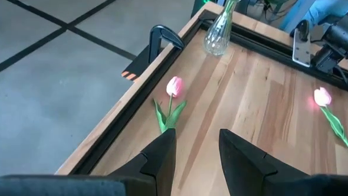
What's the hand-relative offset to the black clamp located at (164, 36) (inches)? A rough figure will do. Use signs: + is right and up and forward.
(-2, +2, +16)

